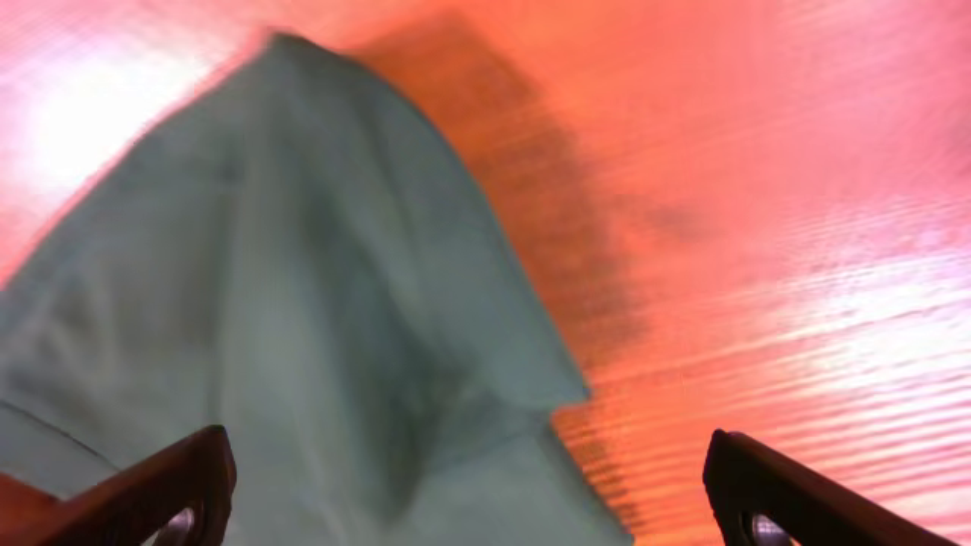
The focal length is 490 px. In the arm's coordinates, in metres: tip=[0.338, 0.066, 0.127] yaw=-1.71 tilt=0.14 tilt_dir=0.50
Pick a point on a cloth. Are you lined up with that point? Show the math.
Cloth: pixel (270, 290)
Going straight down, the gripper lands at: (507, 252)
Error right in the image: about -0.117 m
Error up in the image: about -0.023 m
Image right, in the arm's axes = (cos(yaw), sin(yaw)) = (cos(-1.71), sin(-1.71)) = (-0.139, -0.990)
Image up, in the arm's axes = (-sin(yaw), cos(yaw)) = (0.990, -0.139)
Move = error right * image right + error up * image up = -0.117 * (-0.139, -0.990) + (-0.023) * (0.990, -0.139) = (-0.007, 0.119) m
New position = tip + move = (0.338, 0.066) + (-0.007, 0.119) = (0.331, 0.185) m
Distance to move = sqrt((-0.007)^2 + 0.119^2) = 0.119 m
Lined up (within 0.02 m)? 0.119 >= 0.02, so no
